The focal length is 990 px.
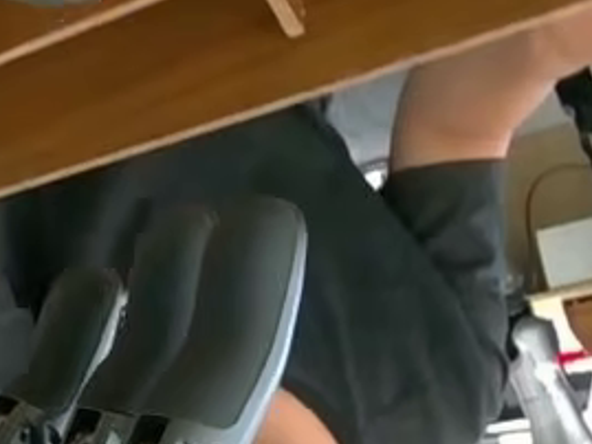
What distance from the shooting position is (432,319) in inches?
32.48

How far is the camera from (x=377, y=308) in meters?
0.812

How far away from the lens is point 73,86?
0.237m

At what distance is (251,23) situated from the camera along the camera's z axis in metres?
0.224

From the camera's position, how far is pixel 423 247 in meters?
0.834

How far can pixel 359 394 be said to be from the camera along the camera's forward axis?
80.7cm
